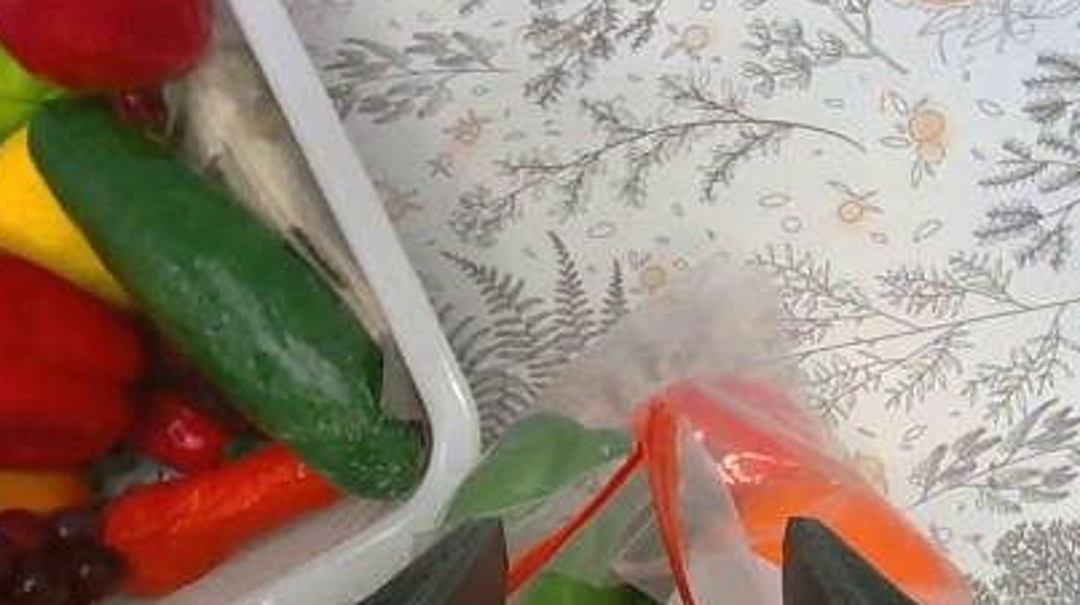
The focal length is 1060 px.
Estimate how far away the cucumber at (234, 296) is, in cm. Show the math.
Real size ~ 16.9 cm
Endpoints: (39, 107), (420, 476)
Size in the image = sqrt((420 - 39)**2 + (476 - 107)**2) = 530 px
Distance = focal length * real size / size in the image = 1060 * 16.9 / 530 = 33.8 cm
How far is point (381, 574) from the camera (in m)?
0.309
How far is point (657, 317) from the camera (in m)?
0.401
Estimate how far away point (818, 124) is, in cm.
39.8
